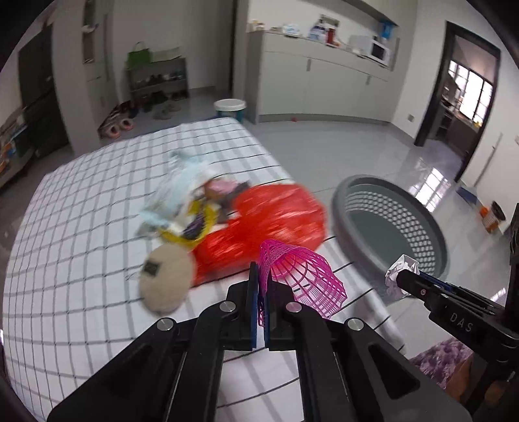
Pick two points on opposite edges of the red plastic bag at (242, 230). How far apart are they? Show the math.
True size ≈ 14.0 cm
Edges: (198, 244), (322, 207)
Size in the image = sqrt((322 - 198)^2 + (244 - 207)^2) = 129 px
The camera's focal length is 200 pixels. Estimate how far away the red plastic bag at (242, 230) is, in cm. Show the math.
Distance from the camera = focal length * true size / size in the image = 200 * 14.0 / 129 = 21.7 cm
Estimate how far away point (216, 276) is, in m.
0.219
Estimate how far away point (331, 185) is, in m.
1.087
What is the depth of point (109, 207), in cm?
28.0
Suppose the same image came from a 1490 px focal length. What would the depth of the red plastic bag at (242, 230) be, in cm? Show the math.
Distance from the camera = focal length * true size / size in the image = 1490 * 14.0 / 129 = 161.7 cm
